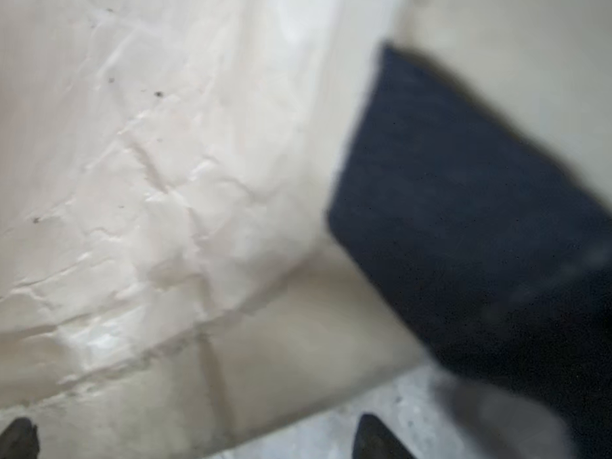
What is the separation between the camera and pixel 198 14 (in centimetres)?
12.2

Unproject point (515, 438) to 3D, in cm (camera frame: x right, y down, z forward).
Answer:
(4.4, 4.2, 11.6)

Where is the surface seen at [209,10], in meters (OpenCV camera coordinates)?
(-0.027, -0.058, 0.118)

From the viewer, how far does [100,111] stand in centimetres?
15.4

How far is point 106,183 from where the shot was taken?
0.159 meters

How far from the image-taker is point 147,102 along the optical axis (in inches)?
5.65

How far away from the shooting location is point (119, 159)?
0.154m

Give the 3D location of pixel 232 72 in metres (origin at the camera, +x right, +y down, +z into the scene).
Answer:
(-0.020, -0.040, 0.118)

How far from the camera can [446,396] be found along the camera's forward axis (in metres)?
0.123

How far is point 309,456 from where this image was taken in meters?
0.149

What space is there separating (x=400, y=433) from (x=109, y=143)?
12.8 centimetres

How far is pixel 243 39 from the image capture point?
111mm

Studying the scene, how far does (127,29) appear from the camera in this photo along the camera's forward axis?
0.456ft
